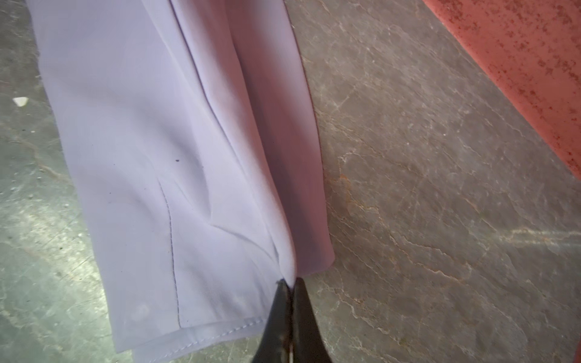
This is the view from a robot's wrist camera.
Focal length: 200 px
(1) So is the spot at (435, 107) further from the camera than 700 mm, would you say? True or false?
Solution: False.
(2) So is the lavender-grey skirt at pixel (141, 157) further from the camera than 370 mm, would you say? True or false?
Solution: False.
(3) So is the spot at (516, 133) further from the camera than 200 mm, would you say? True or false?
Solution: True.
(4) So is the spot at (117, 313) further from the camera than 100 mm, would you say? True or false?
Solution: True.
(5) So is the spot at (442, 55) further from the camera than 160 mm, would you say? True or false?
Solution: True.
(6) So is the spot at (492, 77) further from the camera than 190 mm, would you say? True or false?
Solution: True.
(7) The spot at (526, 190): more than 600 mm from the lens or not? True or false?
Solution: False.
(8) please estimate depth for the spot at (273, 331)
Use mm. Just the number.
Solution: 65
